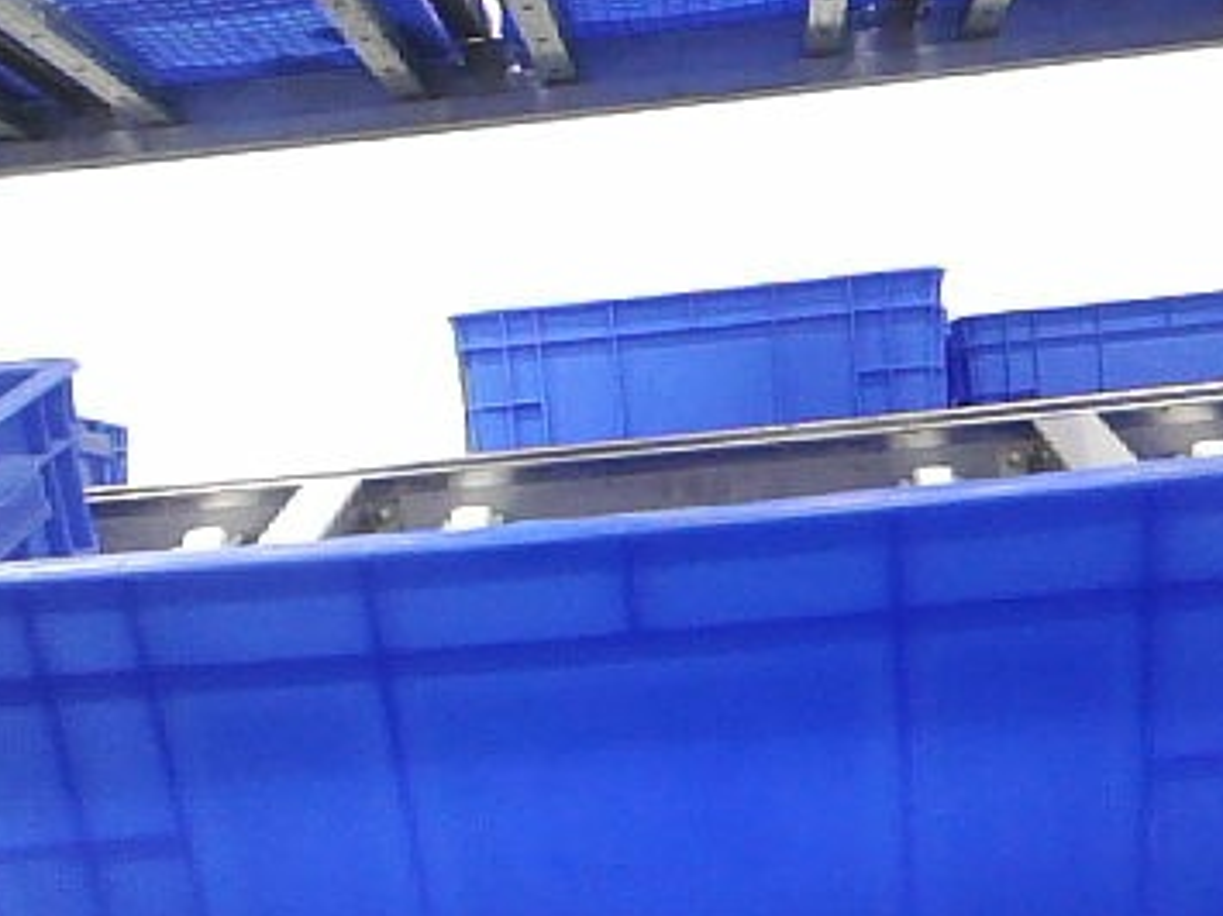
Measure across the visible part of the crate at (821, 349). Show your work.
True size ≈ 42.0 cm
Edge pixels: (466, 385), (946, 337)
Apparent size = √((946 - 466)² + (385 - 337)²) = 482 px
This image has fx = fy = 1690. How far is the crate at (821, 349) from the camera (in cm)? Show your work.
Depth = focal length · true size / apparent size = 1690 · 42.0 / 482 = 147.3 cm
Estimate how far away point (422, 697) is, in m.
0.460
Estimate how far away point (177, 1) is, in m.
1.789
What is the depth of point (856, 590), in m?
0.444
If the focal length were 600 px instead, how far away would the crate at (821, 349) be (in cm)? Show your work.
Depth = focal length · true size / apparent size = 600 · 42.0 / 482 = 52.3 cm
